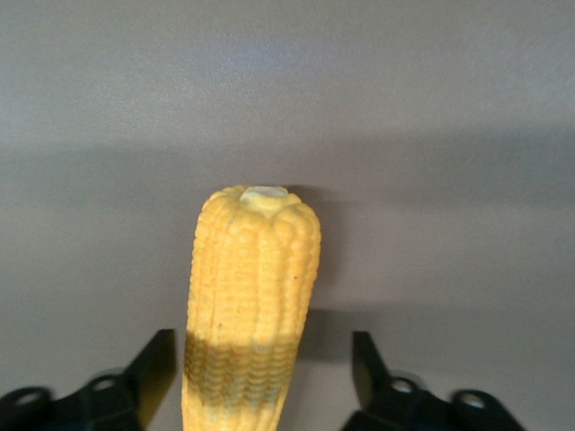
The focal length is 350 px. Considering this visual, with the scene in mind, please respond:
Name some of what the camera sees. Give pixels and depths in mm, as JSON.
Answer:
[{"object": "corn", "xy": [252, 287], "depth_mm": 124}]

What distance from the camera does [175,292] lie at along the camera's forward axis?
0.18 metres

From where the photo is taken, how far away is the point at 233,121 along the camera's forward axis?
0.15 meters

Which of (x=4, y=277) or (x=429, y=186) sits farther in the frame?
(x=4, y=277)

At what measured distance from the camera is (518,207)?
14.3cm

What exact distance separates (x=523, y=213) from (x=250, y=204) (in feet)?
0.37

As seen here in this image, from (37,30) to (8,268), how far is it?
12.7 centimetres

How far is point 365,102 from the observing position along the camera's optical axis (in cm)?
14.2

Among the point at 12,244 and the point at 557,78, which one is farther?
the point at 12,244

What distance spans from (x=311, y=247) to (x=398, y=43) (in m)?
0.09

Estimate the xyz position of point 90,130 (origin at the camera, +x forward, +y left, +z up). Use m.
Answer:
(0.163, 0.094, 0.041)

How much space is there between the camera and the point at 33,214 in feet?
0.59

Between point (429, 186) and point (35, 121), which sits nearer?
point (429, 186)

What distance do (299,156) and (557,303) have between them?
0.427 feet

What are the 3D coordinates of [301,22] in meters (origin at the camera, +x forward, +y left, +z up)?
(0.138, -0.005, 0.077)

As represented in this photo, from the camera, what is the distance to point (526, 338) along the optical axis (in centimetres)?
15.7

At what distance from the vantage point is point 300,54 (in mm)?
141

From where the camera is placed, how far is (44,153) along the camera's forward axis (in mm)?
170
